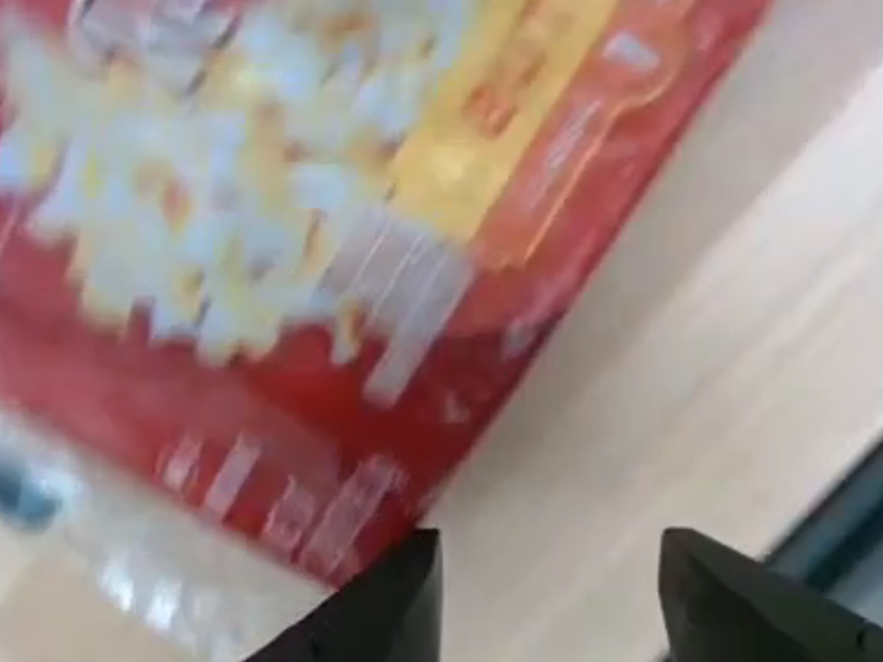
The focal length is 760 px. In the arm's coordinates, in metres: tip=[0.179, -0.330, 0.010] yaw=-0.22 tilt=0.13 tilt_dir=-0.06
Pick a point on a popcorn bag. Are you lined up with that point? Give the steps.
Popcorn bag: pixel (223, 216)
Where the gripper would land: (520, 492)
Gap right in the picture ≈ -0.043 m
Gap up in the picture ≈ 0.047 m
Picture right, in the arm's axes = (cos(yaw), sin(yaw)) = (cos(-0.22), sin(-0.22)) = (0.976, -0.218)
Picture up, in the arm's axes = (-sin(yaw), cos(yaw)) = (0.218, 0.976)
Move = gap right × picture right + gap up × picture up = -0.043 × (0.976, -0.218) + 0.047 × (0.218, 0.976) = (-0.032, 0.055) m
Goal = tip + move = (0.179, -0.330) + (-0.032, 0.055) = (0.147, -0.275) m
Length of the move = √((-0.032)² + 0.055²) = 0.064 m
Lined up (within 0.02 m)? 0.064 ≥ 0.02, so no
